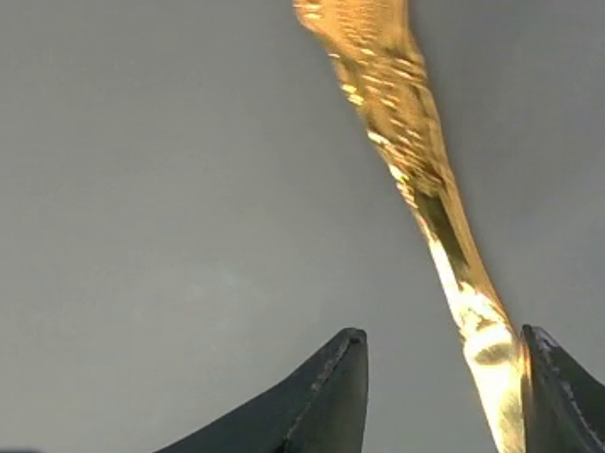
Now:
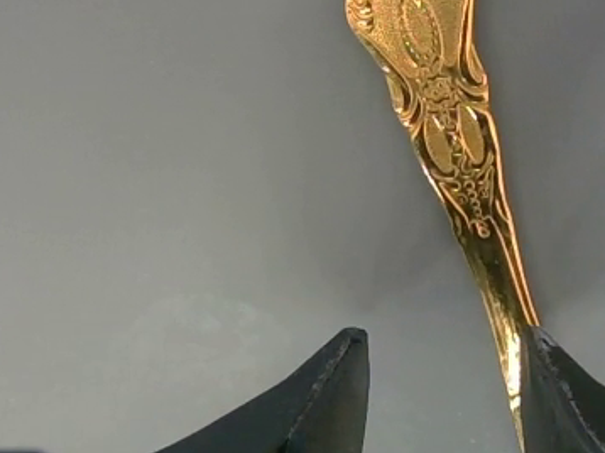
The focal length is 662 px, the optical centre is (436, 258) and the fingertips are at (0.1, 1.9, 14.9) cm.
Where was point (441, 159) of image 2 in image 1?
[386, 129]
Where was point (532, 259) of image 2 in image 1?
[471, 209]
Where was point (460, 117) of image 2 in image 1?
[401, 91]
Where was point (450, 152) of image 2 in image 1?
[393, 122]
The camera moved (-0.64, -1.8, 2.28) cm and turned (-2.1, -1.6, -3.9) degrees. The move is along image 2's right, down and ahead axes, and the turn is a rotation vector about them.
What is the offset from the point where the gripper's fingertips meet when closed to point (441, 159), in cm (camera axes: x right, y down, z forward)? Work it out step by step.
In image 1: (386, 129)
Lens distortion: small
Corrected for the turn = (386, 129) rotated by (2.1, 1.6, 3.9) degrees = (414, 101)
Disparity in y = 101 - 159 = -58 px
Pixels from centre = 101 - 258 = -157 px
Depth = (focal length * move down - pixels from centre * move ahead) / disparity = (662 * (-1.8) - (-157) * 2.28) / (-58) = (-1191.6 - (-357.96)) / (-58) = -833.64 / (-58) = 14.4 cm
Right of the camera = (x - centre x) * depth / focal length = (441 - 436) * 14.4 / 662 = 0.1 cm
Down from the camera = (y - centre y) * depth / focal length = (159 - 258) * 14.4 / 662 = -2.2 cm
From the fingertips = (right, down, depth) - fingertips = (0.1, -2.2, 14.4) - (0.1, 1.9, 14.9) = (0.0, -4.1, -0.5) cm
Between the fingers? no
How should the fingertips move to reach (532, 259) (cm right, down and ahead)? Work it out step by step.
In image 1: (471, 209)
Lens distortion: small
Corrected for the turn = (471, 209) rotated by (2.1, 1.6, 3.9) degrees = (494, 188)
Disparity in y = 188 - 259 = -71 px
Pixels from centre = 188 - 258 = -70 px
Depth = (focal length * move down - pixels from centre * move ahead) / disparity = (662 * (-1.8) - (-70) * 2.28) / (-71) = (-1191.6 - (-159.6)) / (-71) = -1032 / (-71) = 14.5 cm
Right of the camera = (x - centre x) * depth / focal length = (532 - 436) * 14.5 / 662 = 2.1 cm
Down from the camera = (y - centre y) * depth / focal length = (259 - 258) * 14.5 / 662 = 0.0 cm
From the fingertips = (right, down, depth) - fingertips = (2.1, 0.0, 14.5) - (0.1, 1.9, 14.9) = (2.0, -1.9, -0.4) cm
Between the fingers? maybe
